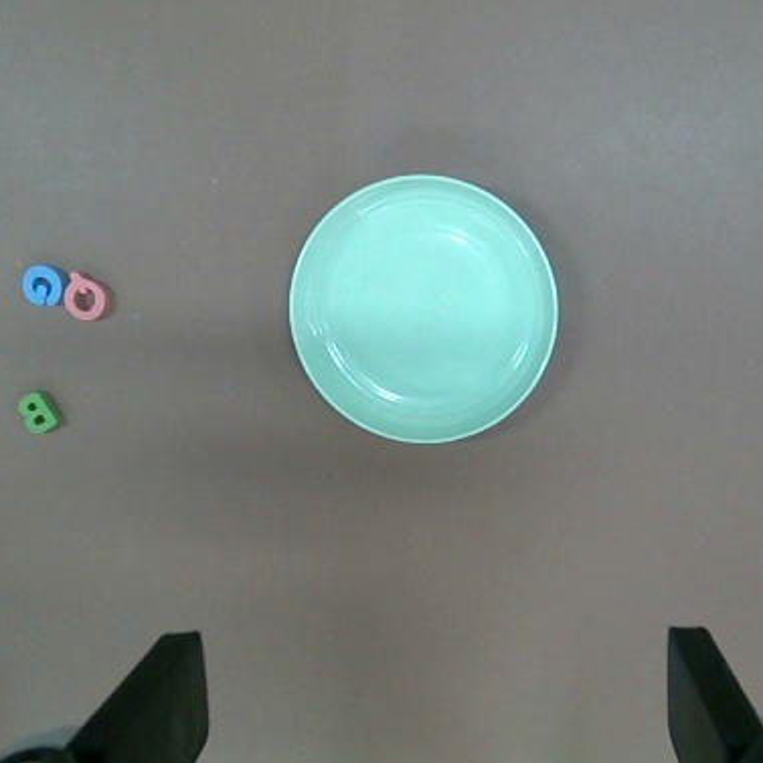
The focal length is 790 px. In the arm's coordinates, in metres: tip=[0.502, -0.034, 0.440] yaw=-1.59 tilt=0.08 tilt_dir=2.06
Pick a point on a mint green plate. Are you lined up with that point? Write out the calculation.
Mint green plate: at (424, 288)
Spot straight below the gripper: (510, 345)
Error right in the picture ≈ -0.065 m
Error up in the picture ≈ 0.044 m
Picture right, in the arm's axes = (cos(yaw), sin(yaw)) = (cos(-1.59), sin(-1.59)) = (-0.019, -1.000)
Picture up, in the arm's axes = (-sin(yaw), cos(yaw)) = (1.000, -0.019)
Move = error right × picture right + error up × picture up = -0.065 × (-0.019, -1.000) + 0.044 × (1.000, -0.019) = (0.045, 0.064) m
New position = tip + move = (0.502, -0.034) + (0.045, 0.064) = (0.547, 0.030) m
Length of the move = √(0.045² + 0.064²) = 0.078 m
Lined up (within 0.02 m)? 0.078 ≥ 0.02, so no
